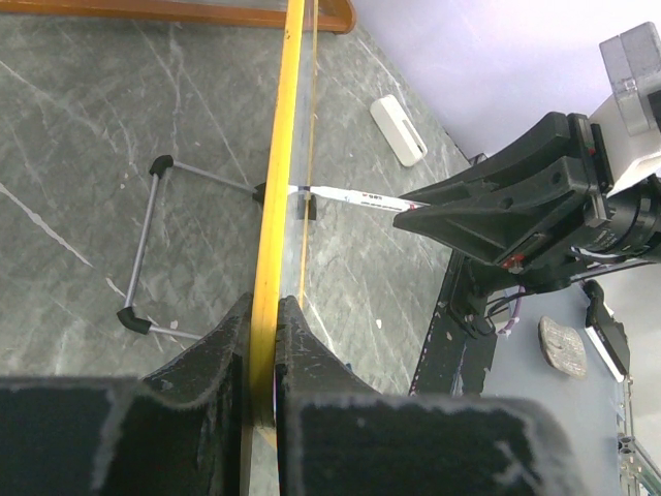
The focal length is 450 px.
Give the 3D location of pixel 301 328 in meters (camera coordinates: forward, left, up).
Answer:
(0.114, 0.008, -0.020)

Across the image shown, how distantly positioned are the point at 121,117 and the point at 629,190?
1.245 feet

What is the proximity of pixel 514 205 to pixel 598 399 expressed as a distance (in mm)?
729

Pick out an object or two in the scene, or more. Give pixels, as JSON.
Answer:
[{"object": "wire stand", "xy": [145, 238]}]

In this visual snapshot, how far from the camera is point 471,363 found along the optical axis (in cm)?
59.9

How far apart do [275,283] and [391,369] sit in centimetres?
40.6

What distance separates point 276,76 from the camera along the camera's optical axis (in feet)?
1.731

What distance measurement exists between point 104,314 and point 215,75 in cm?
27.7

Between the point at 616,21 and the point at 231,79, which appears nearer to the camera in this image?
the point at 231,79

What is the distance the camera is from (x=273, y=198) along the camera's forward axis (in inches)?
5.12

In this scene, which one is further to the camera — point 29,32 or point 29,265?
point 29,32

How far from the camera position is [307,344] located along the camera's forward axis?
10.1 centimetres

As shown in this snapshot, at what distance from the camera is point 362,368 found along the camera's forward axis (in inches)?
18.35

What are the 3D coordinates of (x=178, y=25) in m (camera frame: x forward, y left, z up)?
(0.445, 0.157, 0.230)

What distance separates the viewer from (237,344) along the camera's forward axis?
9.9 centimetres

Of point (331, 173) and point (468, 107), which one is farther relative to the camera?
point (468, 107)

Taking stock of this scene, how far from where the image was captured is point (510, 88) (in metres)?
0.764

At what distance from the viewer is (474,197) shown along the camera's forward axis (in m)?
0.307
